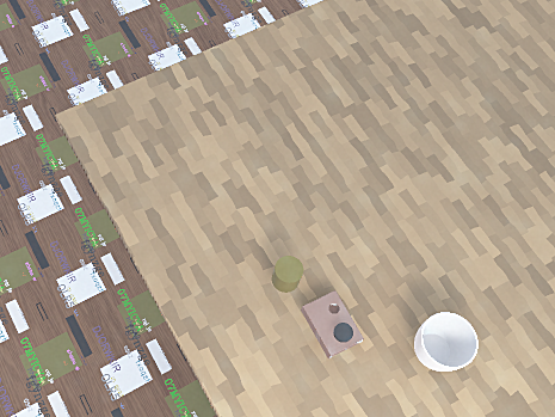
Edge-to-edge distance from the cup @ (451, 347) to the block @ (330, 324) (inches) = 2.9
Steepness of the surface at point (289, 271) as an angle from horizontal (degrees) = 0
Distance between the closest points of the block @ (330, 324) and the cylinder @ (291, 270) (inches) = 1.3
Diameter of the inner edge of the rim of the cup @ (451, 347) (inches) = 3.1
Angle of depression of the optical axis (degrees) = 63
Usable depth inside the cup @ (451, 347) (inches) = 2.6
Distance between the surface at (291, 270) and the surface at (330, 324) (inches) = 4.0
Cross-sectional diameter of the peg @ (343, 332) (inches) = 1.2
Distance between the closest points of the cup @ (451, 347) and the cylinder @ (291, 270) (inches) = 7.5
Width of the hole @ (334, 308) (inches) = 0.7
